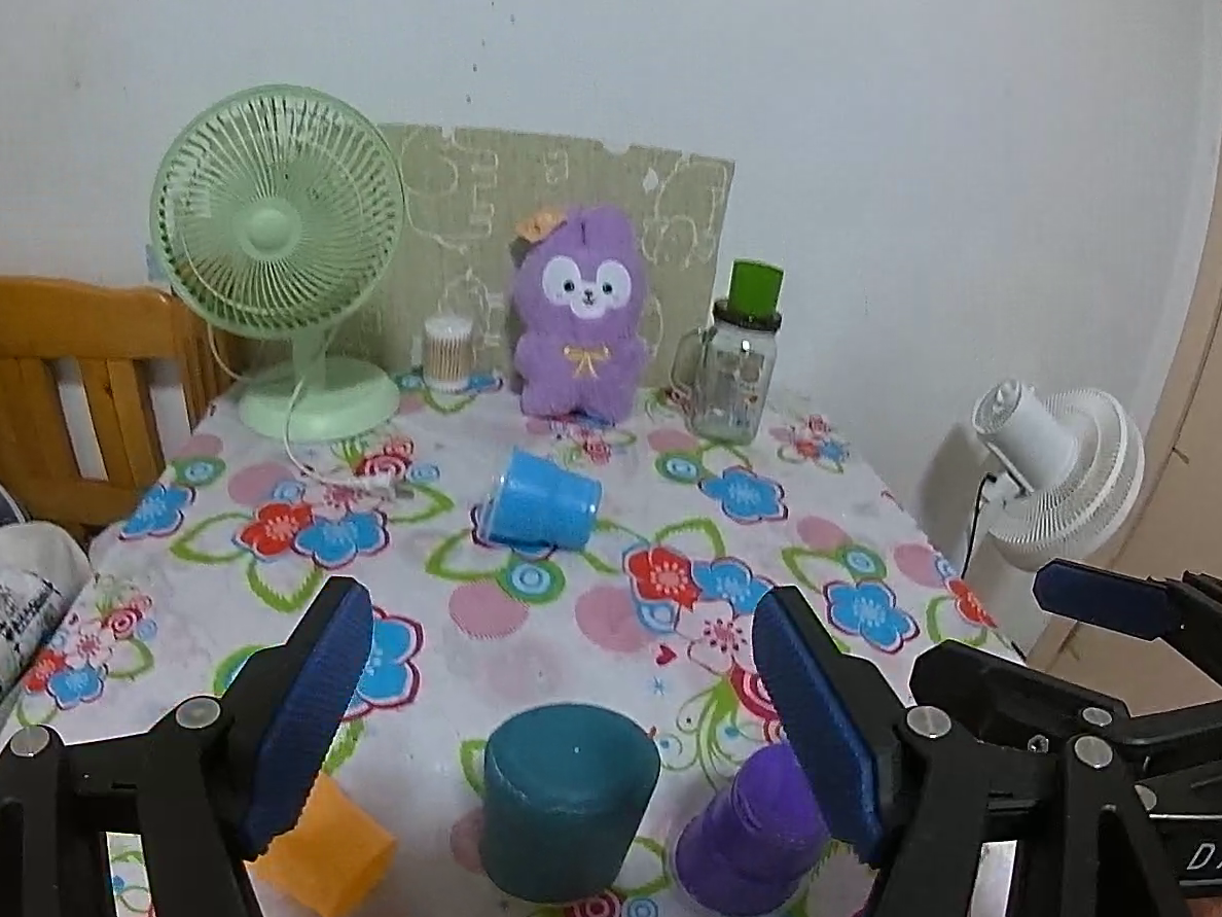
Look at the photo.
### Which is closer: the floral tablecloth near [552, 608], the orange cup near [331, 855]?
the orange cup

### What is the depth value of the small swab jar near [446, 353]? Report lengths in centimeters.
about 67.9 centimeters

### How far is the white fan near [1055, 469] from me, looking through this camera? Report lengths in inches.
about 26.1 inches

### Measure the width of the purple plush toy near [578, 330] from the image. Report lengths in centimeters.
about 13.3 centimeters

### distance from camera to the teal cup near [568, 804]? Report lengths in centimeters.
about 18.5 centimeters

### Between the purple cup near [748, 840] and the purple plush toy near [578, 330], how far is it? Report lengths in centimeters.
about 49.9 centimeters

